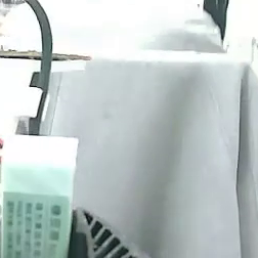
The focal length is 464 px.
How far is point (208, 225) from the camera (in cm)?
59.5
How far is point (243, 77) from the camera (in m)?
0.568
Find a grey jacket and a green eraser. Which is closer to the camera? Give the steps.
Grey jacket: pixel (172, 182), depth ≈ 60.0 cm
Green eraser: pixel (36, 254), depth ≈ 12.2 cm
Compare the depths: 12.2 < 60.0
Answer: green eraser
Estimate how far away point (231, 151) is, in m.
0.578
